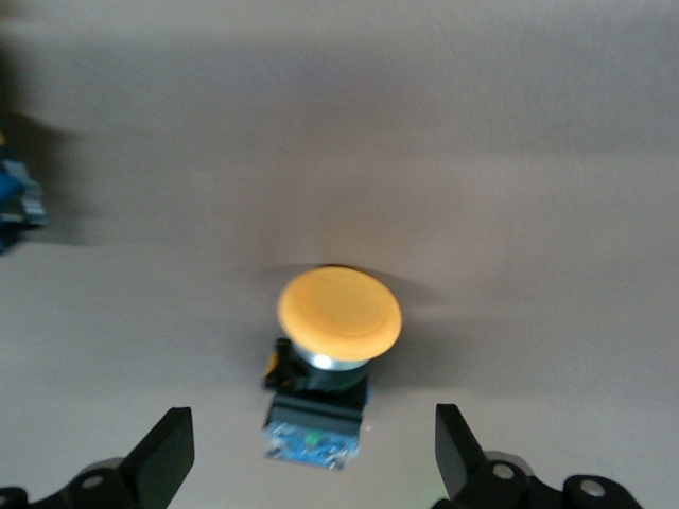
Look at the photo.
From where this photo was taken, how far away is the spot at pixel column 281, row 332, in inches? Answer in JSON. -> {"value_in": 6.4}
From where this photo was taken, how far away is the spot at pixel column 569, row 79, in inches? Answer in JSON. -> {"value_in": 4.2}
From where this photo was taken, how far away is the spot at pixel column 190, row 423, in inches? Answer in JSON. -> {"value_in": 5.9}
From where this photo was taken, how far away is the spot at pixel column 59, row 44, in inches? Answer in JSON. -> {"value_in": 4.3}
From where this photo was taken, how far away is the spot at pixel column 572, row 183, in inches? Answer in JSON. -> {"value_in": 4.8}
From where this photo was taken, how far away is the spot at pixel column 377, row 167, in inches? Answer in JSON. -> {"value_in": 4.8}
